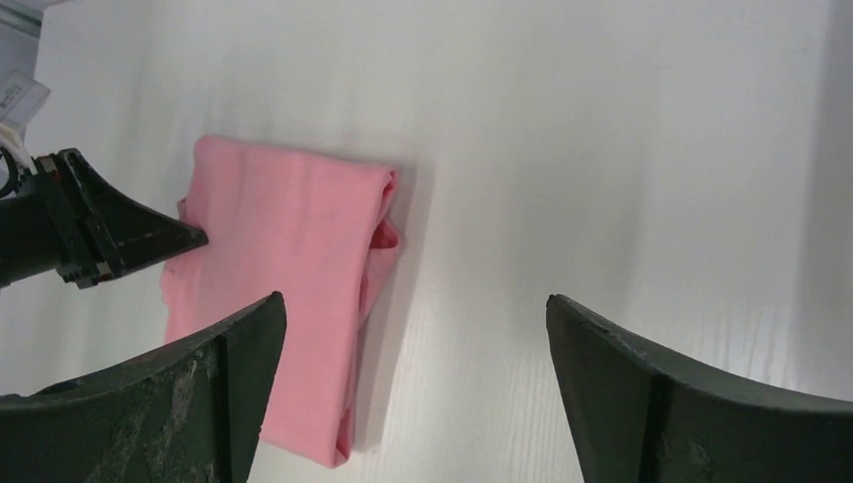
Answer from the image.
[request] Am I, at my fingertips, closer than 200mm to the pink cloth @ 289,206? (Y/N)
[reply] N
